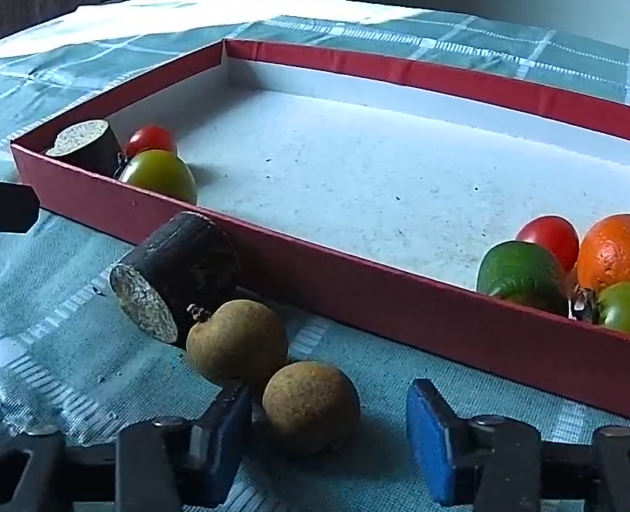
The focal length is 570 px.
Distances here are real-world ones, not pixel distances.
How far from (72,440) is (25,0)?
979 mm

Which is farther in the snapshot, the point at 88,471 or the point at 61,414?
the point at 61,414

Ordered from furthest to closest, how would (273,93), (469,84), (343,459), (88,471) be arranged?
1. (273,93)
2. (469,84)
3. (343,459)
4. (88,471)

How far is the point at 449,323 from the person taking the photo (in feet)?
0.555

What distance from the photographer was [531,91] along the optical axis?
11.82 inches

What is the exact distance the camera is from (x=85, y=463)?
0.087 meters

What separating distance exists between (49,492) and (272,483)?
0.275 feet

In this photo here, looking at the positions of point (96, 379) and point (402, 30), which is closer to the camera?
point (96, 379)

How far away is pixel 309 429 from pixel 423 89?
9.53 inches

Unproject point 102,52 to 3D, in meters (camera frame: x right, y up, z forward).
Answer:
(-0.199, 0.189, 0.491)

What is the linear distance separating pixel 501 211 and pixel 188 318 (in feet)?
0.491

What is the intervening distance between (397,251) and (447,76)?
143mm

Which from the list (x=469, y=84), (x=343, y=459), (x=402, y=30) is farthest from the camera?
(x=402, y=30)

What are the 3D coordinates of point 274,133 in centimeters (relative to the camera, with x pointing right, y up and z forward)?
(-2.3, 6.8, 31.9)

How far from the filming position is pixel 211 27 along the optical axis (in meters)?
0.537

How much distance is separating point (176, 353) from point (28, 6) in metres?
0.967

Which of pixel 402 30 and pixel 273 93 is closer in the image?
pixel 273 93

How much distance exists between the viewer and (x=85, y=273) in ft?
0.737

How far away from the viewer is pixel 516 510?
0.217 ft

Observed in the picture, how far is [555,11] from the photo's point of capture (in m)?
0.984

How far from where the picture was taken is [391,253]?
231mm

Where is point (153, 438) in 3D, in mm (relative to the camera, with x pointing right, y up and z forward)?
(-27, -30, 89)

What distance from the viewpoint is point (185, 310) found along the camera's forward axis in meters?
0.180
